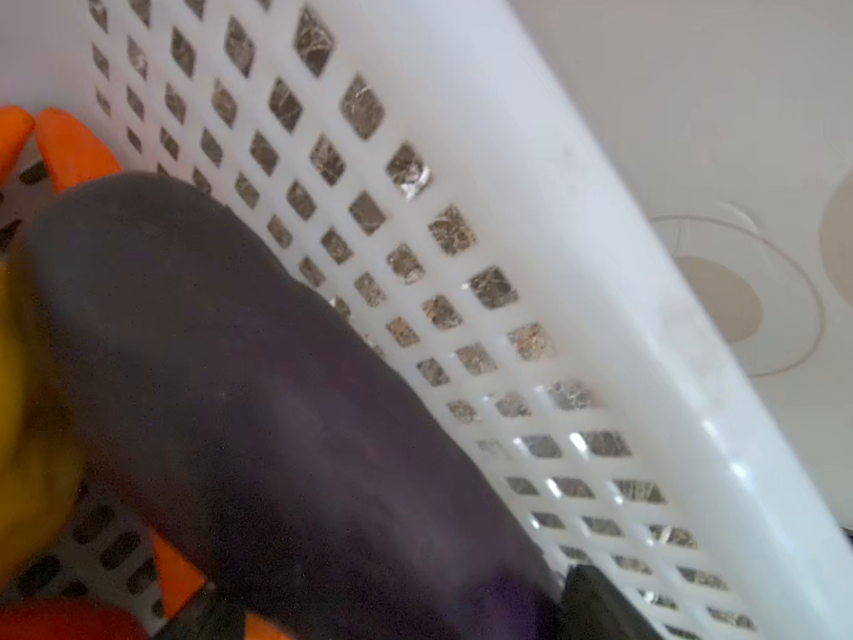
The gap between the jaw tips and the eggplant is about 4.8 cm.
